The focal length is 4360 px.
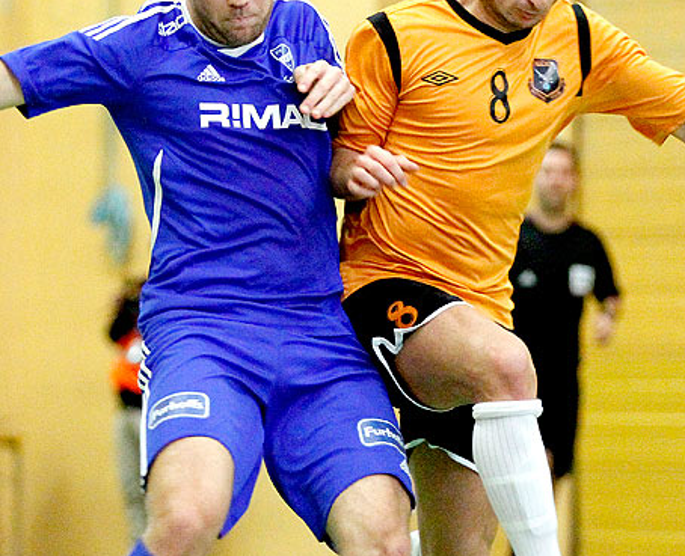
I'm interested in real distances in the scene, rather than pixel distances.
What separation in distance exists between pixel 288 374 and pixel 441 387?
44.6 inches

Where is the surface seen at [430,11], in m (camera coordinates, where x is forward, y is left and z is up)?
(10.49, -0.21, 0.64)

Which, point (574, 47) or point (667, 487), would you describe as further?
point (667, 487)

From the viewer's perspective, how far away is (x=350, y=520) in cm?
871

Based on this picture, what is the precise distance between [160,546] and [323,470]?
0.49 m

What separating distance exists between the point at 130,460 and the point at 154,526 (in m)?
20.9

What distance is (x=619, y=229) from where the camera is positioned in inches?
1068

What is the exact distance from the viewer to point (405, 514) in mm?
8868

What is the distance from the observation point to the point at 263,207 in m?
9.21

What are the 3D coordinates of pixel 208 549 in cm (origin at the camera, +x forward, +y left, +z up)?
(860, 26, -54)

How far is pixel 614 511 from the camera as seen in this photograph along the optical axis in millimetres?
26971

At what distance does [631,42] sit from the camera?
10.7 meters

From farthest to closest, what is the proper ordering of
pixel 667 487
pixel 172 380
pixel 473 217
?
pixel 667 487 > pixel 473 217 > pixel 172 380

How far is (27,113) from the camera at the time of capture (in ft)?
30.9

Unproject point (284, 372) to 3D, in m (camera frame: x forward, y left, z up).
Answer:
(9.03, 0.12, -0.20)

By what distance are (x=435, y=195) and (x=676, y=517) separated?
1634cm

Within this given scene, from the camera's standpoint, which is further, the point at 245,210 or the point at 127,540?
the point at 127,540

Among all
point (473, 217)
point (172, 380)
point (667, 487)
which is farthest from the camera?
point (667, 487)

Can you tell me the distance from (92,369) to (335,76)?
22.1 meters

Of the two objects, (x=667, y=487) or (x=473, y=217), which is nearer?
(x=473, y=217)

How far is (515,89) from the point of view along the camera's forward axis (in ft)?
33.8

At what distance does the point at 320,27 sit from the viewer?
9.86 meters

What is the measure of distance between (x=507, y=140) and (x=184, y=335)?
5.15ft
